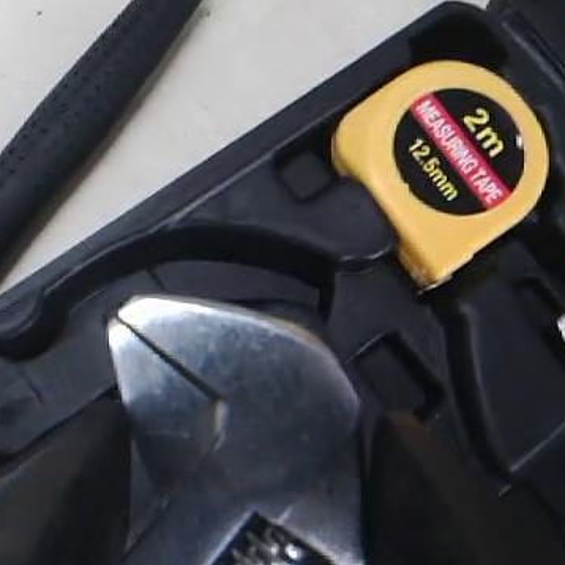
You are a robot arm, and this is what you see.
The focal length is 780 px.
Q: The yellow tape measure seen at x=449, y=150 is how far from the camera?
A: 24.6 cm.
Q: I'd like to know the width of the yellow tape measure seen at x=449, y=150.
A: 5.9 cm.
